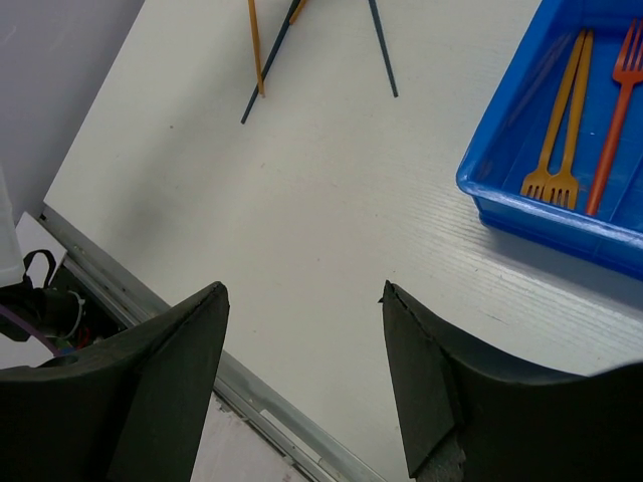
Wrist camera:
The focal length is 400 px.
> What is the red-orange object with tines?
Fork
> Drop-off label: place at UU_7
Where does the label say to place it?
The label says to place it at UU_7.
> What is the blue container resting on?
The blue container is resting on the white table.
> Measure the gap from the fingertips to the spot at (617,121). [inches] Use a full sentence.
Measured at the fingertips, my distance to the spot at (617,121) is 11.4 in.
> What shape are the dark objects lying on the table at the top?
Long, thin and straight
